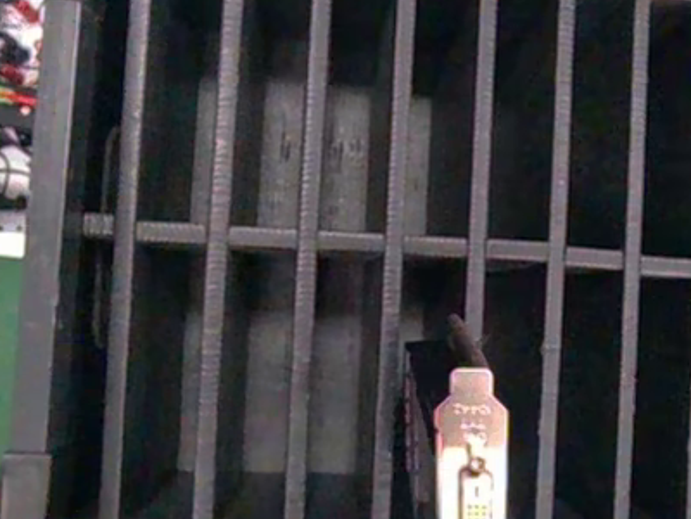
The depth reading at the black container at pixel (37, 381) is 290mm.
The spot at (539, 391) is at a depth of 328mm.
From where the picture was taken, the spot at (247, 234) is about 321mm away.
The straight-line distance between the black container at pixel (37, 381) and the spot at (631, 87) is 310mm.
